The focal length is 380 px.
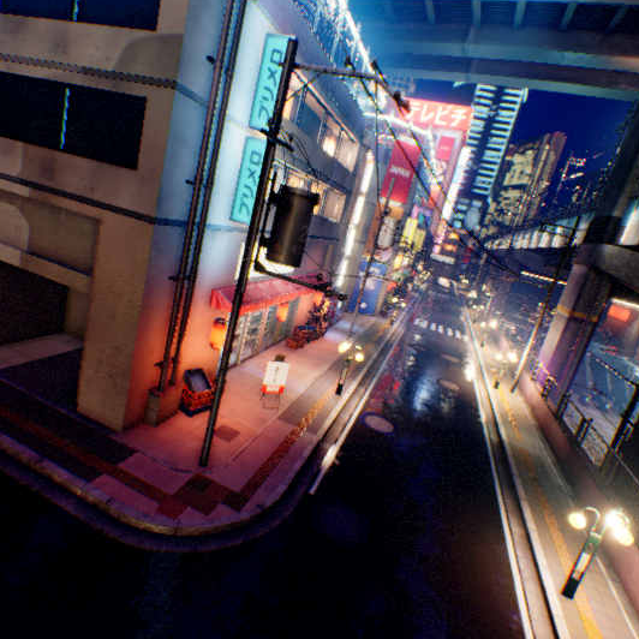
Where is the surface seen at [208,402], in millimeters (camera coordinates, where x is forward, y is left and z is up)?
(12296, 3567, -2645)

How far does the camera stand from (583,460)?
13.4m

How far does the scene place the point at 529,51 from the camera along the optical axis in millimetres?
29660

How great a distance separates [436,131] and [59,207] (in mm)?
76896

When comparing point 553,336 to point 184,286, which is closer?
point 184,286

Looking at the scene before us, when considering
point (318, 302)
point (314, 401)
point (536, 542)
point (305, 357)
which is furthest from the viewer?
point (318, 302)

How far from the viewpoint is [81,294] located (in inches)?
569

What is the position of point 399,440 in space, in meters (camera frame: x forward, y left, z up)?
(14.29, -2.88, -4.36)

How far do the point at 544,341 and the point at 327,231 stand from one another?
56.2 ft

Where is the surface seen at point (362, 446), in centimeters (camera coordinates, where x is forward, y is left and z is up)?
(1324, -142, -425)

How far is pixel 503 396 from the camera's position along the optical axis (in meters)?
21.2

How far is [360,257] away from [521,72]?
23.3 metres

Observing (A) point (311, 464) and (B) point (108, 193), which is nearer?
(B) point (108, 193)

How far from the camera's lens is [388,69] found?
3878cm

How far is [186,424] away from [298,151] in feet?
35.4

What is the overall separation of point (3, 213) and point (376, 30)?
35.1 metres

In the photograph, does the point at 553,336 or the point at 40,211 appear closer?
the point at 40,211

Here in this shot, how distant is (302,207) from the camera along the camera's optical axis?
7778 millimetres

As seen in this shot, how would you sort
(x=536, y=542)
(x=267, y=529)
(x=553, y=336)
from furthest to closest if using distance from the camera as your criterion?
(x=553, y=336) > (x=536, y=542) > (x=267, y=529)

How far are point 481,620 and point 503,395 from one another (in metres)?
15.0

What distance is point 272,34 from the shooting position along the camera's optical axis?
10.8 metres

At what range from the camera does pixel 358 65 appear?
39876 millimetres

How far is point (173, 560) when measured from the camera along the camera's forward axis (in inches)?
298
